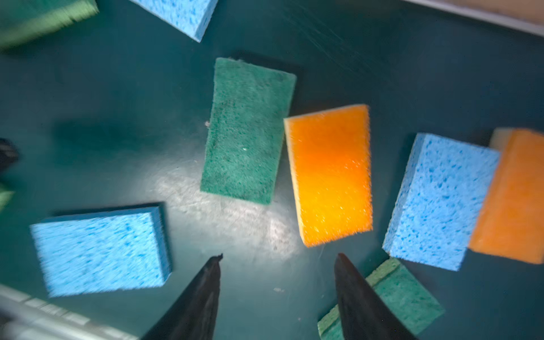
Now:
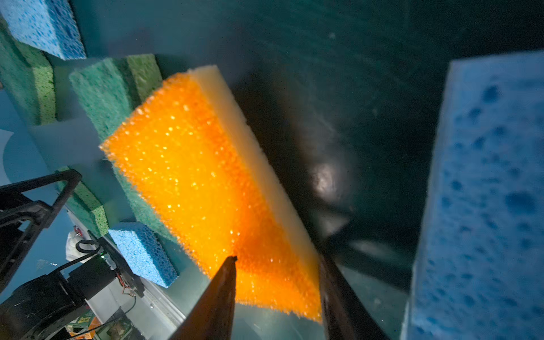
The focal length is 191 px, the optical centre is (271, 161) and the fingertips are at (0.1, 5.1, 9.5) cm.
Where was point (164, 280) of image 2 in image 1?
[162, 274]
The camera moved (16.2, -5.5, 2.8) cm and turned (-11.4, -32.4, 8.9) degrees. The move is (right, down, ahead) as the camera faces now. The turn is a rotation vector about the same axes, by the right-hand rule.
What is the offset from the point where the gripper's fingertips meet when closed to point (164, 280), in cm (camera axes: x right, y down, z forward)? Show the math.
Same point in image 1: (162, 274)
Lens distortion: small
Without the rotation = (162, 274) rotated by (11.4, 32.4, -8.9) degrees = (296, 223)
Shift in x = 296 - 164 = 132 px
Pixels from centre = 296 - 271 = 25 px
Depth = (focal length * move right - pixels from centre * move ahead) / shift = (191 * 16.2 - 25 * 2.8) / 132 = (3094.2 - 70) / 132 = 3024.2 / 132 = 22.9 cm
Right of the camera ~ -12.9 cm
Down from the camera ~ 13.3 cm
Offset = (right, down, depth) - fingertips = (-12.9, 13.3, 22.9) - (0.1, 5.1, 9.5) = (-13.0, 8.2, 13.4) cm
Between the fingers? no
